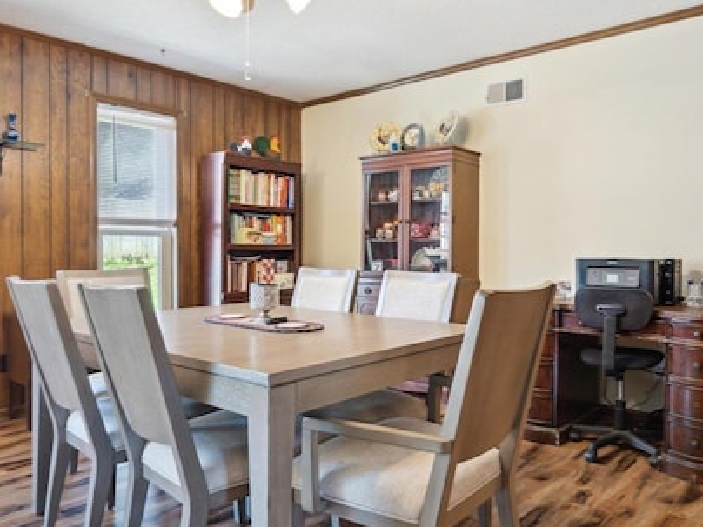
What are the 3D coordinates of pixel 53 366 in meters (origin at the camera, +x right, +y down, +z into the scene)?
(-0.97, 0.34, 2.02)

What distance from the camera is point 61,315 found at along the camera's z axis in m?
1.87

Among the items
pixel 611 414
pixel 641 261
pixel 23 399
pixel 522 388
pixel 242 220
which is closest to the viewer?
pixel 522 388

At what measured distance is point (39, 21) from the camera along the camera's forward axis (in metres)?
3.63

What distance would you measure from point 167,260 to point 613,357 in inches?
130

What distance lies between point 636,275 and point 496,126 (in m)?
1.58

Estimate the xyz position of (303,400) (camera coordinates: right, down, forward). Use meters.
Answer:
(-0.11, 0.34, 1.43)

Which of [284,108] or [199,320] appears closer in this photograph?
[199,320]

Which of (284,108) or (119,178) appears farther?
(284,108)

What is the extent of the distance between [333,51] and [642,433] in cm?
309

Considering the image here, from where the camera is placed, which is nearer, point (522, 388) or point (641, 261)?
point (522, 388)

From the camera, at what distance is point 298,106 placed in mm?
5320

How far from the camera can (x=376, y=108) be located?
15.4 ft

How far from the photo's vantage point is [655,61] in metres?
3.08

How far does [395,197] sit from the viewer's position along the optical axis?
4.22 m

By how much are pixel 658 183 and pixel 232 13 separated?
2449 millimetres

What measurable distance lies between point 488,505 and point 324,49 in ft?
9.93

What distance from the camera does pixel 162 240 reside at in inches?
178

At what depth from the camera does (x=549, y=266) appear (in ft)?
11.8

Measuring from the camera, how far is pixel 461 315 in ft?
12.3

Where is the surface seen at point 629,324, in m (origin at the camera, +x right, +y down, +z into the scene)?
(1.35, 0.30, 2.58)

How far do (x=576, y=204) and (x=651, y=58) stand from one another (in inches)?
37.6

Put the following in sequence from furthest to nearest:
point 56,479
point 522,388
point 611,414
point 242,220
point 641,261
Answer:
point 242,220 → point 611,414 → point 641,261 → point 56,479 → point 522,388
